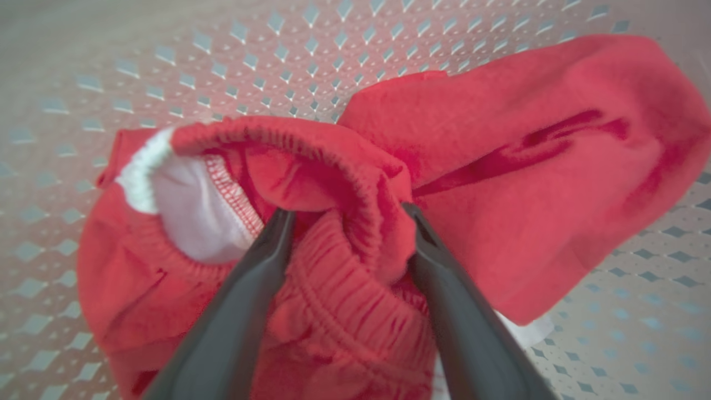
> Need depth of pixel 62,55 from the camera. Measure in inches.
About 2.7 inches
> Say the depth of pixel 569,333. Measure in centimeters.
About 16.8 centimeters
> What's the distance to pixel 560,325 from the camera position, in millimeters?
About 175 millimeters
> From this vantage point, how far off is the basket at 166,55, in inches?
About 3.4 inches
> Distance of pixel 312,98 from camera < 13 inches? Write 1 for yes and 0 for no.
1
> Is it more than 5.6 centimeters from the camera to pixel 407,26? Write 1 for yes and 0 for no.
1
